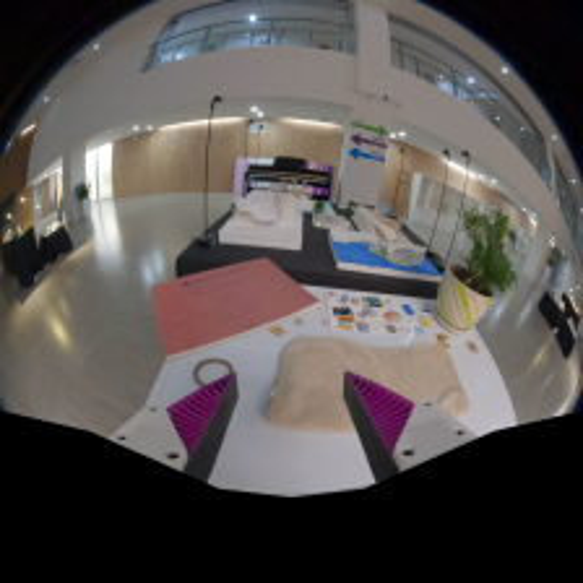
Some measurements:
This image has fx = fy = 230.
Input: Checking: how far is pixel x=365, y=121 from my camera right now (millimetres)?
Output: 2551 millimetres
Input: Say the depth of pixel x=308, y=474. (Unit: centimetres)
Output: 23.6 centimetres
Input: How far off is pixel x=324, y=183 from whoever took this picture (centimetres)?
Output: 344.7 centimetres
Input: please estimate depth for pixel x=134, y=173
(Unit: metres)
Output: 4.474 metres
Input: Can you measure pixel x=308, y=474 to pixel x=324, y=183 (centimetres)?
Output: 382.9 centimetres
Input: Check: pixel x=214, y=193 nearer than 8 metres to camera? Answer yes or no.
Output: Yes
